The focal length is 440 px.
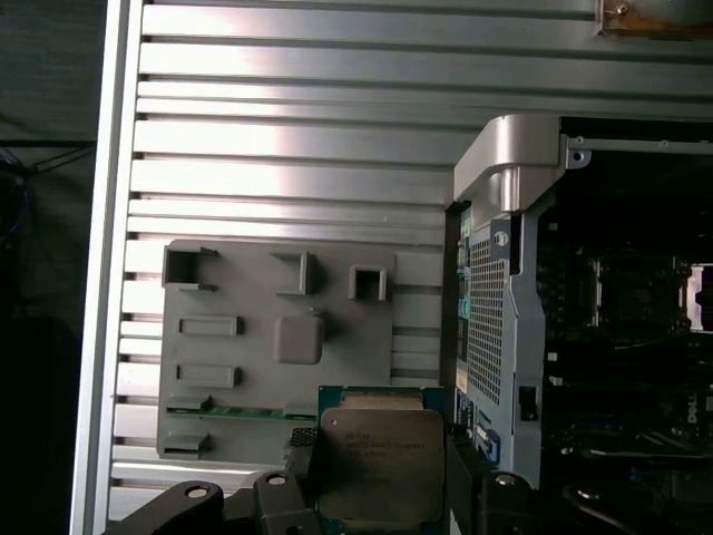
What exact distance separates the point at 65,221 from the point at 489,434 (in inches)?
54.55

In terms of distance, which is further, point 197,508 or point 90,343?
point 90,343

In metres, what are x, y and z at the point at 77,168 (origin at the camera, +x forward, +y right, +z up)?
(1.290, -0.816, 0.304)

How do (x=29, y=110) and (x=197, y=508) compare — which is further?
(x=29, y=110)

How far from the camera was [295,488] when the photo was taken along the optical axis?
0.344 ft

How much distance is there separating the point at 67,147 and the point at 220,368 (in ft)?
3.36

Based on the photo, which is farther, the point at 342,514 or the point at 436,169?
the point at 436,169

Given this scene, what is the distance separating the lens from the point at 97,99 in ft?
4.28

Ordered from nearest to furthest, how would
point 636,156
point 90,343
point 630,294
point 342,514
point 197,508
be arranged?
point 197,508
point 342,514
point 636,156
point 630,294
point 90,343

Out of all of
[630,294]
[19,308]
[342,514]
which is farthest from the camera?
[19,308]

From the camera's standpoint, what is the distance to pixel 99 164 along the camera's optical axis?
0.44 metres

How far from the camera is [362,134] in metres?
0.43

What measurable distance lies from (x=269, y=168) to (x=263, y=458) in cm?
27.6

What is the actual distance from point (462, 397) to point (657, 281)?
0.680ft

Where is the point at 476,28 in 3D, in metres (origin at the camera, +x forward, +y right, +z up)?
(0.435, 0.121, 0.242)

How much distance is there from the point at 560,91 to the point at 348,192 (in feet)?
0.76

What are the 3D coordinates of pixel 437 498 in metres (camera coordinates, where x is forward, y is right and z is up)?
(0.149, 0.028, -0.077)

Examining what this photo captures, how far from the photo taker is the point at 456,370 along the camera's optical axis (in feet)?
1.31

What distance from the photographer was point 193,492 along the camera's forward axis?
0.10 m

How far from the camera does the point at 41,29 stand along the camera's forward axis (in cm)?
131.6

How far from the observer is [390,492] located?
0.489 ft

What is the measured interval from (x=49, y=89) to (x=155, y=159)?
3.955ft

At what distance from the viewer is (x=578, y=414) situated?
39.5cm
